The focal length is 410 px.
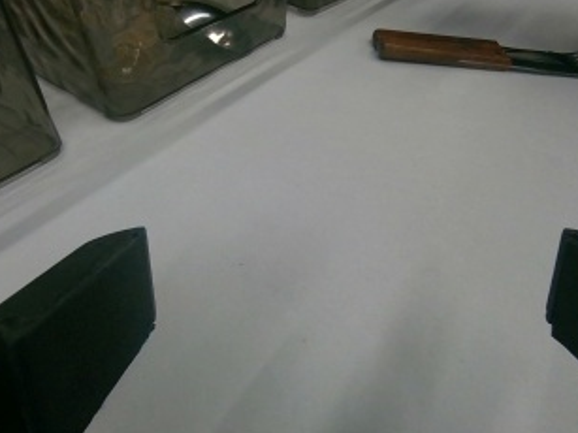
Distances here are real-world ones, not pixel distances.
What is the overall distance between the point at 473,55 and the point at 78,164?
264 millimetres

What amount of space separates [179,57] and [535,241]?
20.6cm

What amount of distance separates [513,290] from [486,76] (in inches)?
7.26

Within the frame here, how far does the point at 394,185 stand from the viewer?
0.670 ft

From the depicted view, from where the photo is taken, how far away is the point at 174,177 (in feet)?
0.64

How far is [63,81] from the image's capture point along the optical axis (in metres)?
0.22

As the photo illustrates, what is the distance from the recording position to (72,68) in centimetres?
20.9

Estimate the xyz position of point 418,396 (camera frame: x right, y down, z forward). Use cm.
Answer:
(4.5, 6.2, 13.7)

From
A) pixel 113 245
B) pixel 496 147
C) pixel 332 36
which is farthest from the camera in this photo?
pixel 332 36

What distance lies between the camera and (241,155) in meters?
0.21

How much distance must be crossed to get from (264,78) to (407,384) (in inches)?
7.75

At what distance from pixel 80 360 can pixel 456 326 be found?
0.14 meters

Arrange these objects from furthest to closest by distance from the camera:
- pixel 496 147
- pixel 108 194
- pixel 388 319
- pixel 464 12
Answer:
pixel 464 12, pixel 496 147, pixel 108 194, pixel 388 319

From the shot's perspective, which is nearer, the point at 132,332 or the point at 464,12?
the point at 132,332

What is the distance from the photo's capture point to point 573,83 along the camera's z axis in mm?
291

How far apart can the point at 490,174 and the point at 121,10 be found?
0.653 feet

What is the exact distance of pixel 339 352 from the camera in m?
0.15

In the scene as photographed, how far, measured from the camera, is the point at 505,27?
1.136 ft

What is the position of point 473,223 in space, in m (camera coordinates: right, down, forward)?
(0.089, 0.003, 0.191)

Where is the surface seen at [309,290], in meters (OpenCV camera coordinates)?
(0.008, 0.029, 0.161)

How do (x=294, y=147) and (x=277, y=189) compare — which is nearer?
(x=277, y=189)

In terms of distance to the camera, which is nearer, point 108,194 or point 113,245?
point 113,245

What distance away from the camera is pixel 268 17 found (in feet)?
0.89
